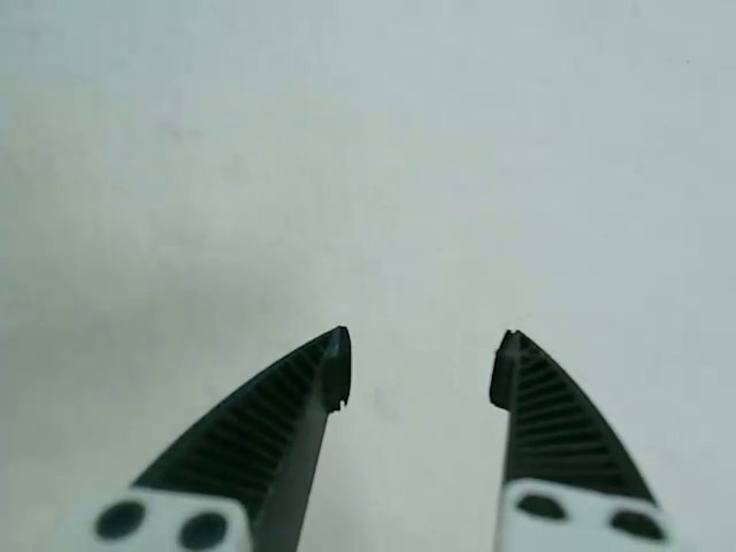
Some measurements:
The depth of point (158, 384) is 21.7 cm.
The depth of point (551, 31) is 25.0 cm.
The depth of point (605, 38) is 25.4 cm.
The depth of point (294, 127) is 23.2 cm.
